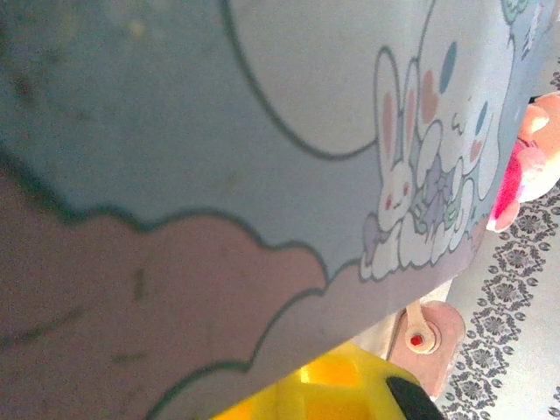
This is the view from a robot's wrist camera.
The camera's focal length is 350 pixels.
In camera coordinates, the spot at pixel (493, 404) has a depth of 0.562m.
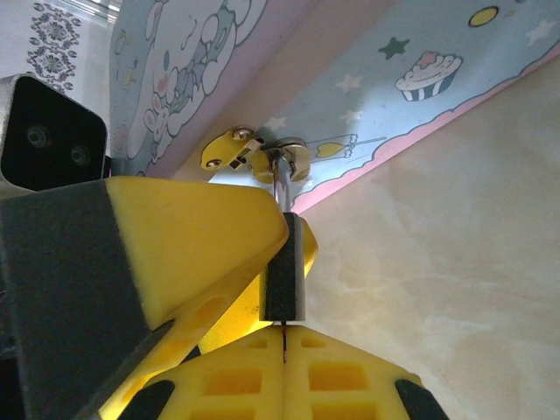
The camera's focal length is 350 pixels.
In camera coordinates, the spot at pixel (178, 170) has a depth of 0.108m.
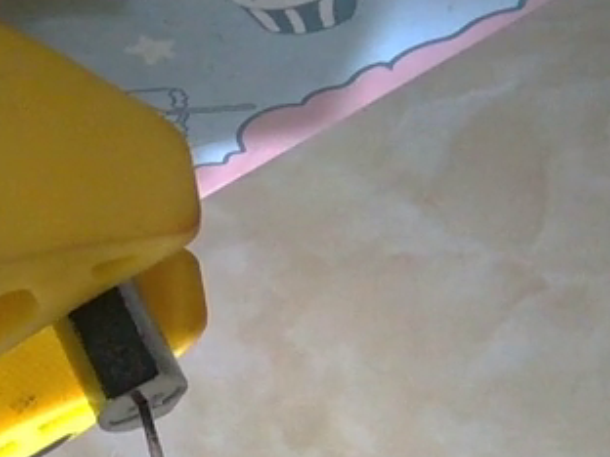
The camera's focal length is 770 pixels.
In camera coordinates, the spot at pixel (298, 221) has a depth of 0.162m.
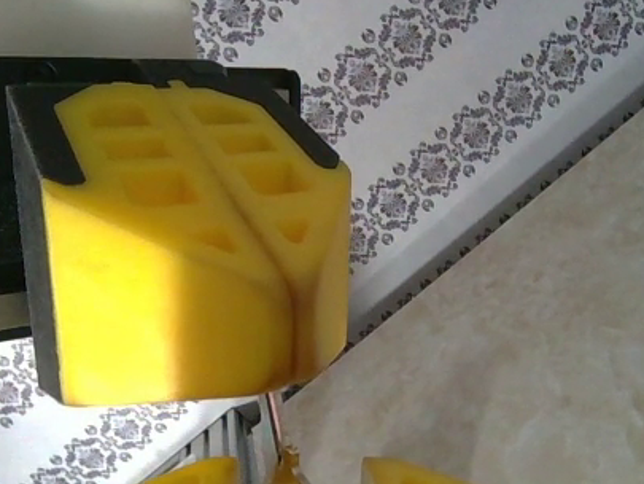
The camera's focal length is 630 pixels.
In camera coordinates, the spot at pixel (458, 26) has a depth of 0.663m.
